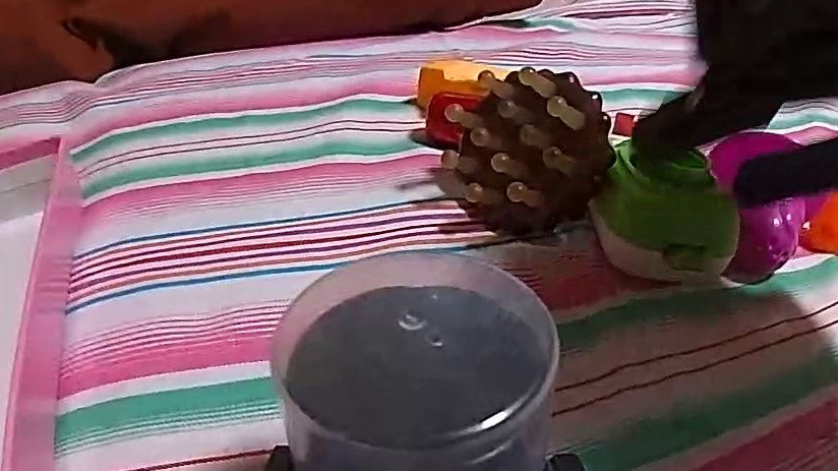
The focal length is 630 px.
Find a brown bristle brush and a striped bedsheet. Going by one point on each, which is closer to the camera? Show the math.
Brown bristle brush: pixel (526, 156), depth ≈ 20.9 cm
Striped bedsheet: pixel (785, 405), depth ≈ 16.3 cm
Compare the depths: 16.3 < 20.9
Closer: striped bedsheet
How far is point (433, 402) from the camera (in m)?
0.084
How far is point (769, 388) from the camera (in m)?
0.169
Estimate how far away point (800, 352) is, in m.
0.181
